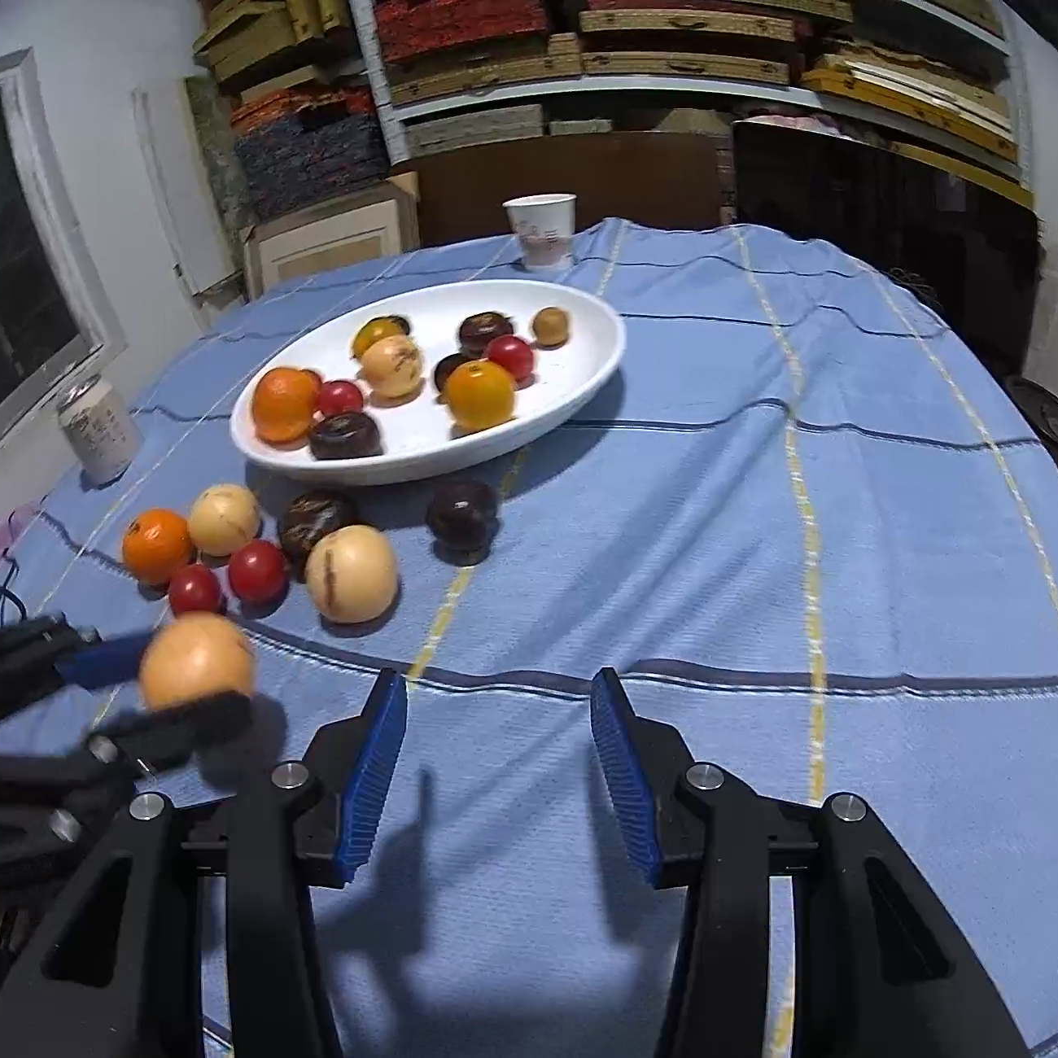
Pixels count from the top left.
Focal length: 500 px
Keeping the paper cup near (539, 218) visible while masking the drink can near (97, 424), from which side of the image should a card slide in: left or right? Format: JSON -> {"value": "left"}
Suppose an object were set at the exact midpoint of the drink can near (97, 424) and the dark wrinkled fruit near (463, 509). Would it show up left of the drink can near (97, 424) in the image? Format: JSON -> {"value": "no"}
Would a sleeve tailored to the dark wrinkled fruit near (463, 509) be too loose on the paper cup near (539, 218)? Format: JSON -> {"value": "no"}
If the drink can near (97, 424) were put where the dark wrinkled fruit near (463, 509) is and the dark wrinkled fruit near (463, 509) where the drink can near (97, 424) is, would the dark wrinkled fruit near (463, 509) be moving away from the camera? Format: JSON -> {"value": "yes"}
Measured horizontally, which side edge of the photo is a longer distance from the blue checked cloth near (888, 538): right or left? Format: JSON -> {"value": "left"}
